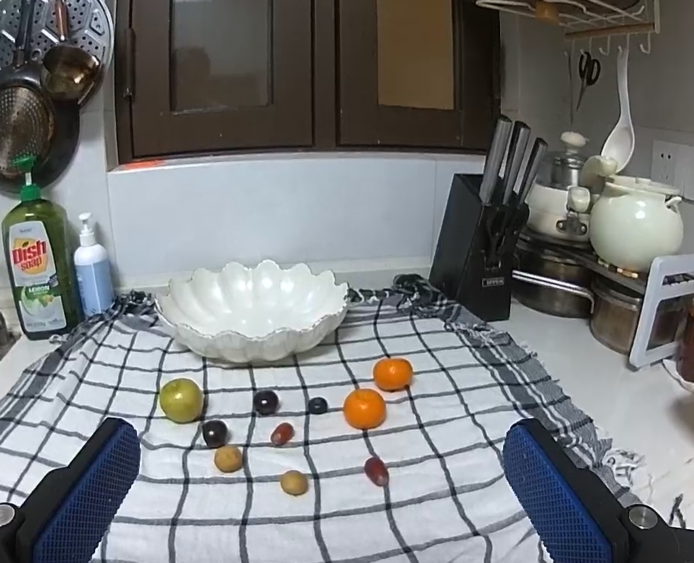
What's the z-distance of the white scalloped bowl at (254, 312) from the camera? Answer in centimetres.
71.0 cm.
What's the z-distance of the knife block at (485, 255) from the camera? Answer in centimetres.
67.6 cm.
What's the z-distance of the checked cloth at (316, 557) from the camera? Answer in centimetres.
29.0 cm.
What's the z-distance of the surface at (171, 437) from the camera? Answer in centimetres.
41.6 cm.
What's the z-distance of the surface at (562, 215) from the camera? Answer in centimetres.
69.2 cm.
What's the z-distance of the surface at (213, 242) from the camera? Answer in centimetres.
74.4 cm.
